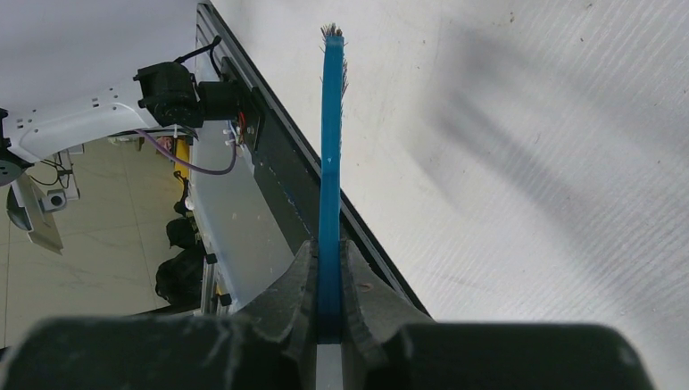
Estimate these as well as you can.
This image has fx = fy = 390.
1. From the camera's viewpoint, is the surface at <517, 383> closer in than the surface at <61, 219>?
yes
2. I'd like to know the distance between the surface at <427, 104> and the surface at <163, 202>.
332.0cm
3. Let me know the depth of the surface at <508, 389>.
3.0cm
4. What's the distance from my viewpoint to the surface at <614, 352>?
3.3cm
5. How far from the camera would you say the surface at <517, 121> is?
23.8cm
